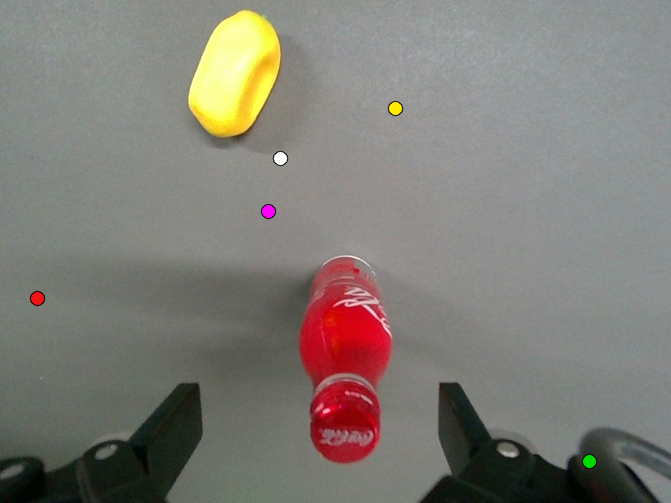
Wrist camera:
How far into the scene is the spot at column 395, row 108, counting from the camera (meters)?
0.298 meters
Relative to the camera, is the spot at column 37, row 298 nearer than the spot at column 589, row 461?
No
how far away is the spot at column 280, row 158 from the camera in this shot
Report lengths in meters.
0.304 meters
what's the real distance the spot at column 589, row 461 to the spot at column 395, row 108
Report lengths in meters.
0.259 meters
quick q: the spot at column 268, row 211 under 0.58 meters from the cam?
Yes
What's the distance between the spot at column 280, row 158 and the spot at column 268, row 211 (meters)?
0.041 meters
